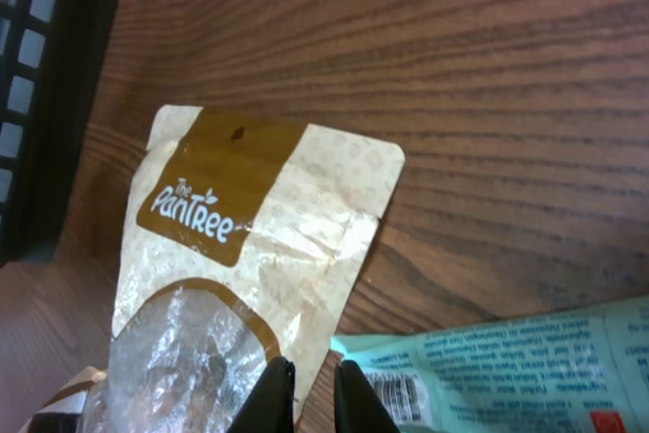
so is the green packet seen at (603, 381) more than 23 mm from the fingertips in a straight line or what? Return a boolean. True
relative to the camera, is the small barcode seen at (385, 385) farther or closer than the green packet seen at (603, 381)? Farther
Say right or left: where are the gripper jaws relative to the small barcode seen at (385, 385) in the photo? Left
